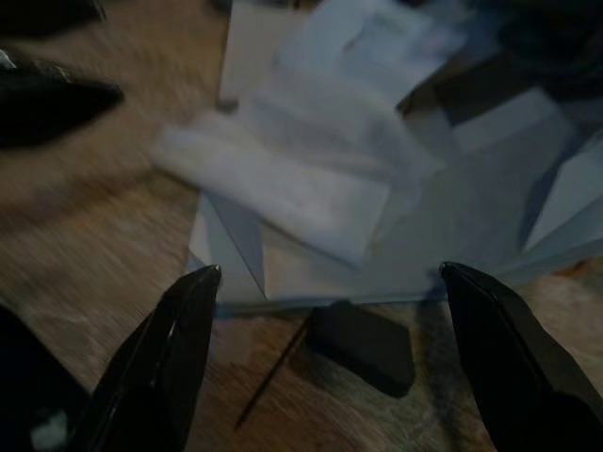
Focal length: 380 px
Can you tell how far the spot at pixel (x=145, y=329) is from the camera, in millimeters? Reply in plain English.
The range from the camera to the spot at pixel (x=145, y=329) is 77 mm.
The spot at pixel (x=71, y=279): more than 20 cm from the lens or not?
No
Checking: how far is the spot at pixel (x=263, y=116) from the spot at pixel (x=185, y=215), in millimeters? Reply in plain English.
Measured point to point, the spot at pixel (x=263, y=116) and the spot at pixel (x=185, y=215) are 52 mm apart.
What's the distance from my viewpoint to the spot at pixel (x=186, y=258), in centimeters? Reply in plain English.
The depth of the spot at pixel (x=186, y=258) is 12.6 cm.
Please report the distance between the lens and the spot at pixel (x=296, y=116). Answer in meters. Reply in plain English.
The estimated depth of the spot at pixel (x=296, y=116) from the camera is 0.153 m.
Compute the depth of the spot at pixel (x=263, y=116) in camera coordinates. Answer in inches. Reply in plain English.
The depth of the spot at pixel (x=263, y=116) is 6.1 in.
